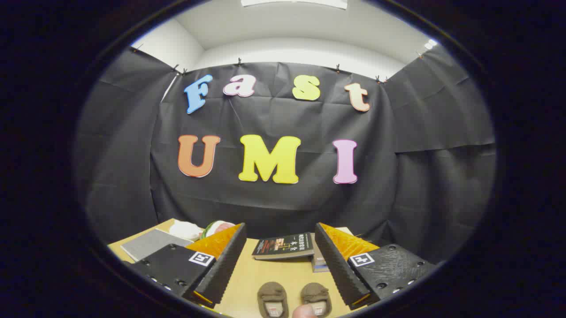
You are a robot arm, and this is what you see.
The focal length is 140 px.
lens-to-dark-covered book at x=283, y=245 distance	19.4 in.
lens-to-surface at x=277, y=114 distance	32.4 in.
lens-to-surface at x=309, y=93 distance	32.8 in.
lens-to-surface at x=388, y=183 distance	31.4 in.
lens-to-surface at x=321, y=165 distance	32.3 in.
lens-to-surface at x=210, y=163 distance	31.6 in.
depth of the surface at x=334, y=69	33.4 in.
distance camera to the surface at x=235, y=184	31.3 in.
